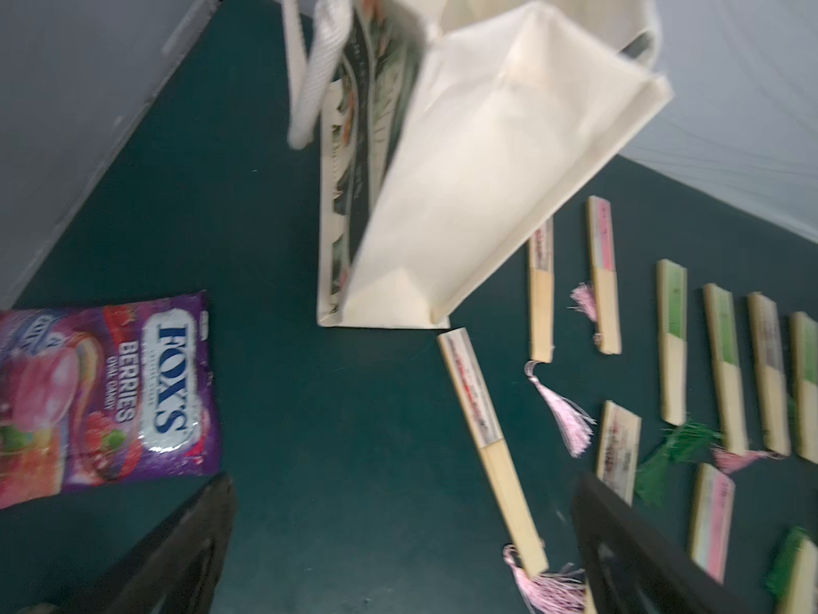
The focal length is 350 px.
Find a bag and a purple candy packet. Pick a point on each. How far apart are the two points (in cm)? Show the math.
Bag: pixel (477, 104), depth ≈ 14.7 cm
Purple candy packet: pixel (92, 399), depth ≈ 23.8 cm
Gap in the image plane ≈ 28.3 cm
Depth gap = 23.8 - 14.7 = 9.1 cm
Distance = sqrt(gap in the image plane^2 + depth gap^2) = sqrt(28.3^2 + 9.1^2) = 29.7 cm
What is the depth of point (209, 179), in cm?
35.4
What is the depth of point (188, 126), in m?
0.369
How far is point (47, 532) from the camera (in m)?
0.232
